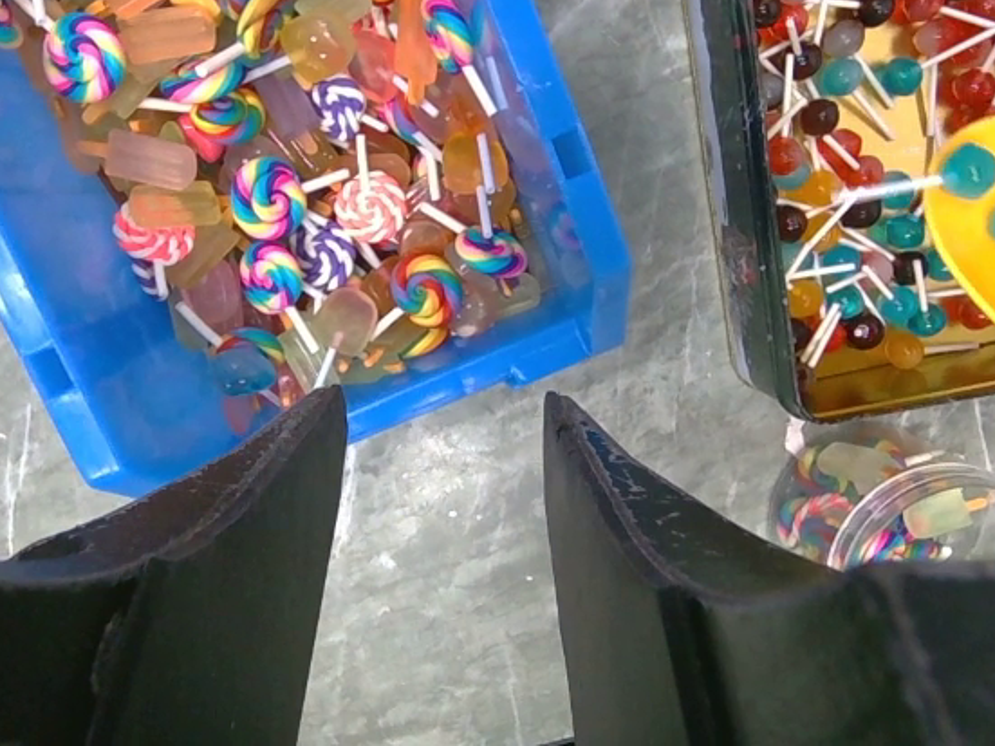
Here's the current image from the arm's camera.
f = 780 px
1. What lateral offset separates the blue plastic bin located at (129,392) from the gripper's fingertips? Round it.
9cm to the left
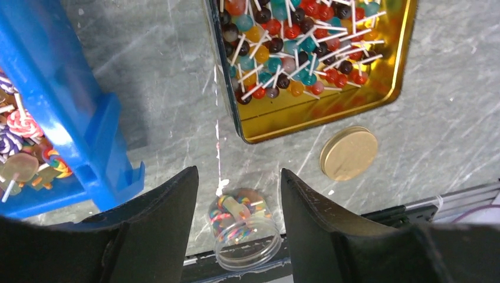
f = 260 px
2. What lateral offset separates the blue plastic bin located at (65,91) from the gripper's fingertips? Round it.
10cm to the left
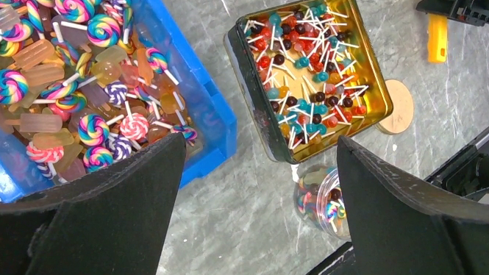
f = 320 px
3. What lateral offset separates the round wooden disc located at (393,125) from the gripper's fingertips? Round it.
18cm to the right
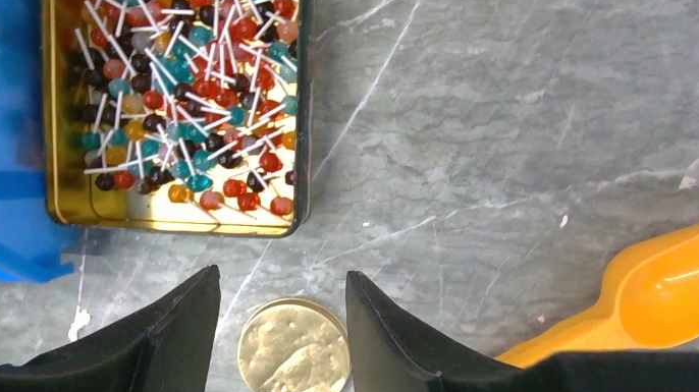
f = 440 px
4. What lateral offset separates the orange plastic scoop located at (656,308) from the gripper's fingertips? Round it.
22cm to the right
